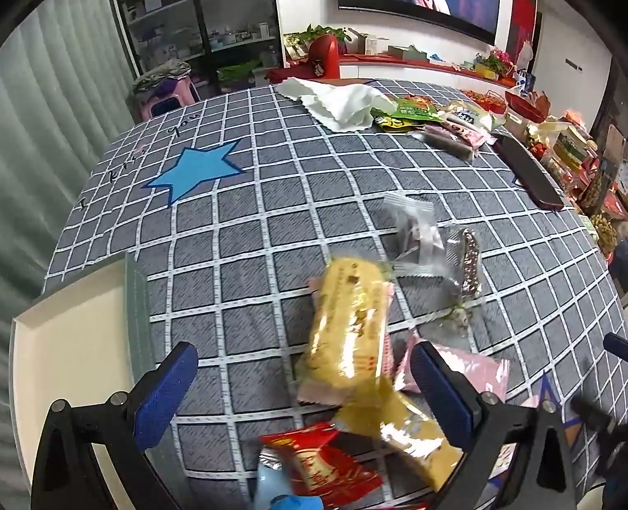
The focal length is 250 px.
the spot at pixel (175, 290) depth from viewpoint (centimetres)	17
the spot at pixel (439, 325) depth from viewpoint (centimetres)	19
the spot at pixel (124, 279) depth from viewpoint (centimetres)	17
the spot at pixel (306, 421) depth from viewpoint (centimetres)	13
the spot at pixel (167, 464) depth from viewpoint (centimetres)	10
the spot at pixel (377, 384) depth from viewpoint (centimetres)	12
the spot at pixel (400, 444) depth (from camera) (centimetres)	11
